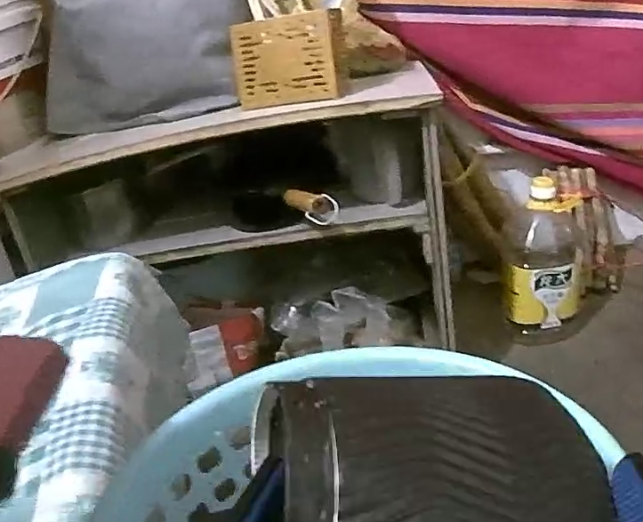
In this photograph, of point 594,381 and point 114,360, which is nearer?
point 114,360

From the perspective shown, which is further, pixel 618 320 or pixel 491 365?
pixel 618 320

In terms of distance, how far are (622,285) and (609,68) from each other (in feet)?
1.705

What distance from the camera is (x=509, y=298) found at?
102.8 centimetres

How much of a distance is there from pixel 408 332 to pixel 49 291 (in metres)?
0.681

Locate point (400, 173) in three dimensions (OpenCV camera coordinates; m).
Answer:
(0.117, -0.132, 0.818)

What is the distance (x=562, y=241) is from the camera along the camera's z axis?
0.976m

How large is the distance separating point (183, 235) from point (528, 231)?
0.635 m

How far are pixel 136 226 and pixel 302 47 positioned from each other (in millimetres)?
458

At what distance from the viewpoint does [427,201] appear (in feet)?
2.646

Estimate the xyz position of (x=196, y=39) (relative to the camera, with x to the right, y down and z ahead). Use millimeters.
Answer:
(-206, -337, 783)

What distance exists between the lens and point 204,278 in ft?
3.585

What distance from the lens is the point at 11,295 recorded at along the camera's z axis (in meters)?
0.519

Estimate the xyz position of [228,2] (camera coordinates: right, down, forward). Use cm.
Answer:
(-15.9, -39.0, 76.3)

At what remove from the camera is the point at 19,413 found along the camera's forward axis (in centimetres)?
17.5

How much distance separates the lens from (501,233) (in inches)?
41.98

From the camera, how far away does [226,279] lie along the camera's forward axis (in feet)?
3.592

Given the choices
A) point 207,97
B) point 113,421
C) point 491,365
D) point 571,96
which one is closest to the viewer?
point 491,365

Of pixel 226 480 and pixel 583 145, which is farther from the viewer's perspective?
pixel 583 145

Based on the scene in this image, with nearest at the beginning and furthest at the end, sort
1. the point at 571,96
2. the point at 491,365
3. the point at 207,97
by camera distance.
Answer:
the point at 491,365
the point at 207,97
the point at 571,96

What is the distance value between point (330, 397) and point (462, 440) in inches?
1.26

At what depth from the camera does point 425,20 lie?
0.973 m

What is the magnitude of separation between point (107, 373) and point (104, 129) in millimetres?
702
